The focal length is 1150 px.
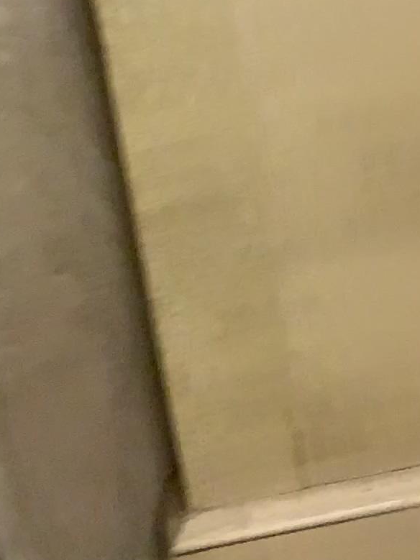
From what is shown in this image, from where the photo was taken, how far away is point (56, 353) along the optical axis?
2418mm

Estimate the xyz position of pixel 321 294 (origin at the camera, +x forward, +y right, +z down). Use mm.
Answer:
(2205, 208, 25)

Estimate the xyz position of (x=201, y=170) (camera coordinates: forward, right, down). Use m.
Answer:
(2.11, -0.01, -0.20)

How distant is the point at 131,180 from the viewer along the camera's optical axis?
2098mm

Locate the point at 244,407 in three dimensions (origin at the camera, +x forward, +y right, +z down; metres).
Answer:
(2.23, 0.07, 0.24)

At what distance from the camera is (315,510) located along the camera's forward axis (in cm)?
226

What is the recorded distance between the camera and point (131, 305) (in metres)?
2.29

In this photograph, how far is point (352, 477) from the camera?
2294 mm

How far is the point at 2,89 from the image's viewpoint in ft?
7.45

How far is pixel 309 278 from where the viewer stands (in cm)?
220

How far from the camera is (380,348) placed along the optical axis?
2246 millimetres

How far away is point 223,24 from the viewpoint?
2055mm
